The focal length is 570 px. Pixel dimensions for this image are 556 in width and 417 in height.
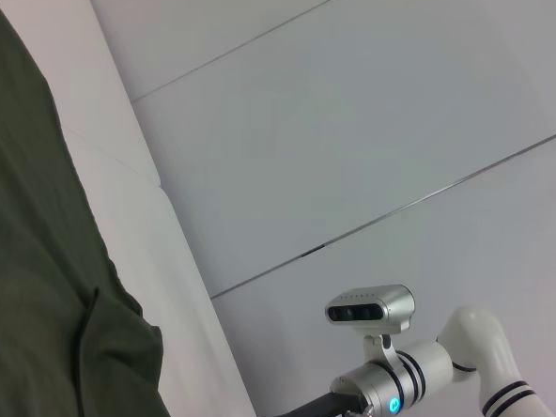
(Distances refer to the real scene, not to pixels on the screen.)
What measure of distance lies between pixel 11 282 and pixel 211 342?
44.4 cm

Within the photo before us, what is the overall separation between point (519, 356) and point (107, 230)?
1.984 ft

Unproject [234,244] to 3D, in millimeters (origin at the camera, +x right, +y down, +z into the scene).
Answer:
(-73, 60, 949)

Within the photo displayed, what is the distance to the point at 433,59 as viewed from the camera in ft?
3.06

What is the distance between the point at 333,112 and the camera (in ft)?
3.12

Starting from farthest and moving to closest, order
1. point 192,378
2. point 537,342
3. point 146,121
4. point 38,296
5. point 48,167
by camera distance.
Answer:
point 146,121 > point 537,342 > point 192,378 > point 48,167 > point 38,296

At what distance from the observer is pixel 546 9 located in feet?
2.98

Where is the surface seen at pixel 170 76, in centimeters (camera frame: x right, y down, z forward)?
(-19.1, -23.5, 101.9)

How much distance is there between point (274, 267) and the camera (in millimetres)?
932

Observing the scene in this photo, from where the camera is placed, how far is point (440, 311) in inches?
34.21

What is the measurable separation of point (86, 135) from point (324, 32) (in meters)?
0.46

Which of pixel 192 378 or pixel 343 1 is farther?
pixel 343 1

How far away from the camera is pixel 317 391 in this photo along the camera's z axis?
2.911 feet

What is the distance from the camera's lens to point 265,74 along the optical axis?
0.98 metres

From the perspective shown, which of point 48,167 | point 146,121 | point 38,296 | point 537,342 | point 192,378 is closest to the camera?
point 38,296

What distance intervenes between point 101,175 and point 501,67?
628 mm

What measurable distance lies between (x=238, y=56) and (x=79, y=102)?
13.31 inches

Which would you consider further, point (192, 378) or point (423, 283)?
point (423, 283)

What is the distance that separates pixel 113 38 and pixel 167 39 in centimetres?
10.5

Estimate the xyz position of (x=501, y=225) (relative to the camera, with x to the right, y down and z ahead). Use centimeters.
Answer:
(33.5, 2.6, 86.9)

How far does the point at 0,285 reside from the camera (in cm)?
39.7

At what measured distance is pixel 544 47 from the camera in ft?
2.95

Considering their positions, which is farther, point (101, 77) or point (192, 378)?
point (101, 77)
